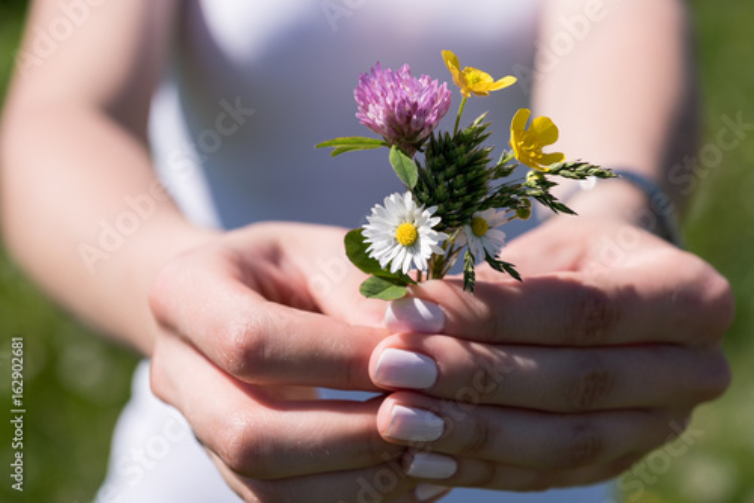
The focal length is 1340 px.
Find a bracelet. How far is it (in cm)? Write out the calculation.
Position in the image: (653, 199)
Edge pixels: (582, 179), (677, 225)
Size in the image = √((677 - 582)² + (225 - 179)²) = 106 px
True size ≈ 3.1 cm
Depth = focal length · true size / size in the image = 1340 · 3.1 / 106 = 39.2 cm
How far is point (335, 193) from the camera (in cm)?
44.9
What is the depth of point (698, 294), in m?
0.36
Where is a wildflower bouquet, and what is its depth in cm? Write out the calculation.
Position in the image: (447, 178)
Edge pixels: (386, 298), (501, 79)
Size in the image = √((501 - 386)² + (298 - 79)²) = 247 px
True size ≈ 5.7 cm
Depth = focal length · true size / size in the image = 1340 · 5.7 / 247 = 30.9 cm
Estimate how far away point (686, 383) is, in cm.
36.3
